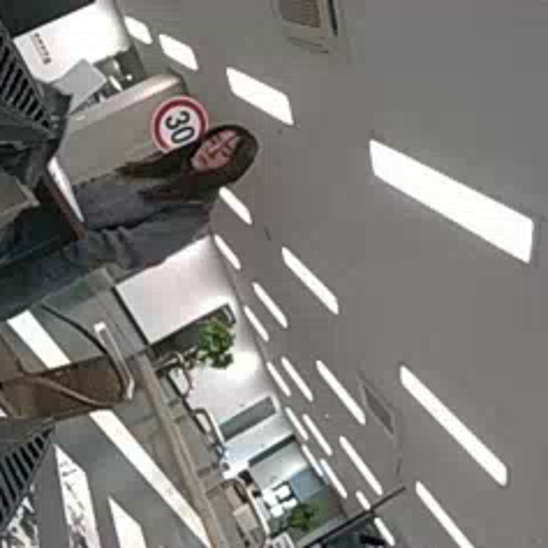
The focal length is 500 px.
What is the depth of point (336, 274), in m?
4.859
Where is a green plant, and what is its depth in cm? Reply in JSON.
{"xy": [213, 343], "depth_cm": 723.3}
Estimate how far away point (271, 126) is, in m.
4.629
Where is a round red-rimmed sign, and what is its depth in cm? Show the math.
Location: (179, 121)
Edges: (154, 131), (205, 109)
Size in the image = √((205 − 154)² + (131 − 109)²) = 56 px
True size ≈ 43.5 cm
Depth = focal length × true size ÷ size in the image = 500 × 43.5 ÷ 56 = 388.4 cm
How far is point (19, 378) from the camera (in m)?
1.674
